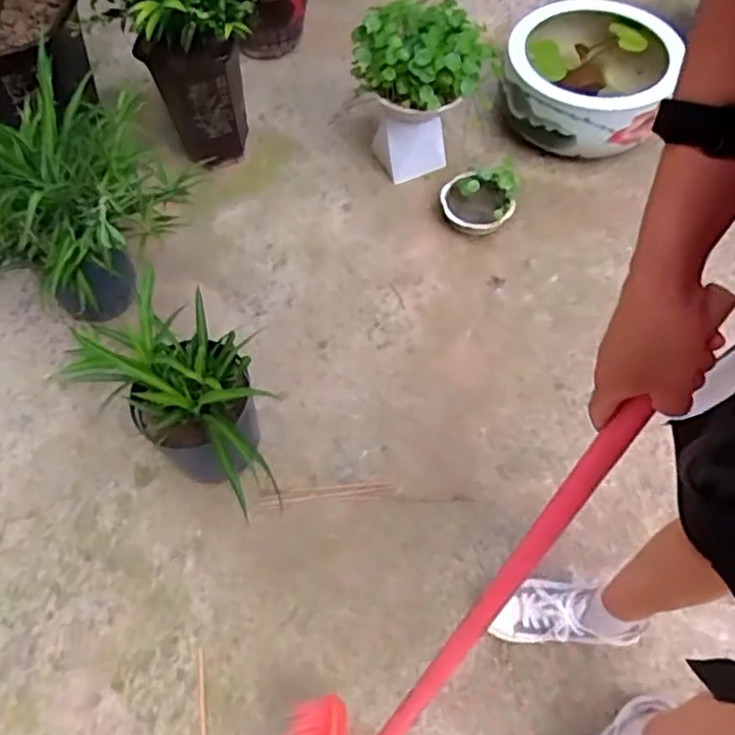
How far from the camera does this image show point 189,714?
111.9 centimetres

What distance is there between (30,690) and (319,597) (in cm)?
49.6

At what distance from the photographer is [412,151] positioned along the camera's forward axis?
1.639 meters

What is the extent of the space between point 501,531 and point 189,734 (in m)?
0.604

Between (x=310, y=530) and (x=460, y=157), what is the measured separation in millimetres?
989

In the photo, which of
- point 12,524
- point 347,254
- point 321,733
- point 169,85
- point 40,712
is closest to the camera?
point 321,733

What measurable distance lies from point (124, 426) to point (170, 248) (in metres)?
0.402

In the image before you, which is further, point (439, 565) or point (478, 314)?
point (478, 314)

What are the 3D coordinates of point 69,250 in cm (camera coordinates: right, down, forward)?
(-51.6, -20.4, 112.7)

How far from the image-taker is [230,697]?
1110 millimetres

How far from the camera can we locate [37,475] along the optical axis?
1320 mm

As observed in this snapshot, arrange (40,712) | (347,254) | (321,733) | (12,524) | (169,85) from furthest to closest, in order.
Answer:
(347,254), (169,85), (12,524), (40,712), (321,733)

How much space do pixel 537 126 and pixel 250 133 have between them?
717 millimetres

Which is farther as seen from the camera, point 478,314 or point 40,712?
point 478,314

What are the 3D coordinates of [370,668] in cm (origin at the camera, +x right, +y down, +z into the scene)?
(0.1, 48.5, 115.4)

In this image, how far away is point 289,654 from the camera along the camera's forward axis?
45.67 inches

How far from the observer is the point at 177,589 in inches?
47.55

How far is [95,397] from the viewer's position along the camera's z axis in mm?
1417

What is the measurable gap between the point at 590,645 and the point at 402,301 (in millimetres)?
737

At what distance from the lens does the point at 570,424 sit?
130.7 cm

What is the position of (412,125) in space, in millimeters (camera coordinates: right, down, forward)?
(106, -582, 1598)

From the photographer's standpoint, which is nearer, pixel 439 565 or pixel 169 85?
pixel 439 565

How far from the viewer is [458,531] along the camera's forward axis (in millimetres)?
1245
